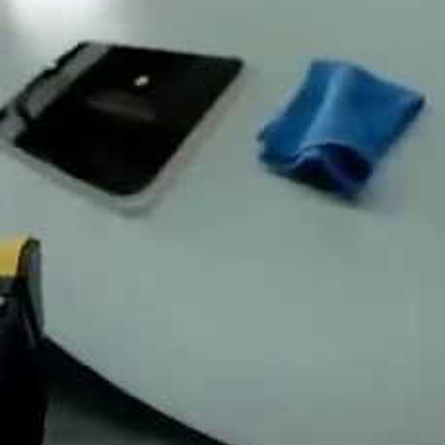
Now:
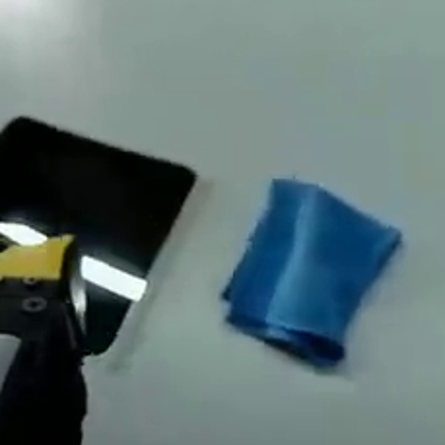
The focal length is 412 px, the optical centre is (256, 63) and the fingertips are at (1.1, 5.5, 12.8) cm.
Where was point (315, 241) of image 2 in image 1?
[346, 92]
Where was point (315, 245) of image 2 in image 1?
[346, 95]
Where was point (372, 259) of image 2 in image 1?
[398, 109]
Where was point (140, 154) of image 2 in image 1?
[192, 54]
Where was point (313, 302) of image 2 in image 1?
[345, 128]
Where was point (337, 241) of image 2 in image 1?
[366, 96]
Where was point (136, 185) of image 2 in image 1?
[186, 76]
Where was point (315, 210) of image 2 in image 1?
[347, 75]
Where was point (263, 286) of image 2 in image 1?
[297, 125]
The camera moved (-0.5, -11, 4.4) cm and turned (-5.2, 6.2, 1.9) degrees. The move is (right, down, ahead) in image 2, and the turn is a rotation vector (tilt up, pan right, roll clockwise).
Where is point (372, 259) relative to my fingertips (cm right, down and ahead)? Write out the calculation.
In image 1: (398, 109)
Lens distortion: too large to triangulate
Depth by eye ≈ 21.6 cm
Right of the camera ≈ 6.8 cm
Down from the camera ≈ 11.5 cm
From the fingertips = (right, down, depth) - fingertips = (6.8, 11.5, 21.6) - (1.1, 5.5, 12.8) = (5.7, 6.0, 8.8) cm
Would the fingertips close on that exact spot? no
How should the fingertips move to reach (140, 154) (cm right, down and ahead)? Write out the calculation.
In image 1: (192, 54)
Lens distortion: small
With the camera's turn undone = (192, 54) rotated by (5.2, -6.2, -1.9) degrees = (144, 19)
Disparity in y = 19 - 154 = -135 px
Pixels from centre = 19 - 63 = -44 px
Depth = (focal length * move down - pixels from centre * move ahead) / disparity = (412 * (-11) - (-44) * 4.4) / (-135) = (-4532 - (-193.6)) / (-135) = -4338.4 / (-135) = 32.1 cm
Right of the camera ≈ -9.5 cm
Down from the camera ≈ 7.4 cm
From the fingertips = (right, down, depth) - fingertips = (-9.5, 7.4, 32.1) - (1.1, 5.5, 12.8) = (-10.6, 1.9, 19.3) cm
Would the fingertips close on that exact spot? no
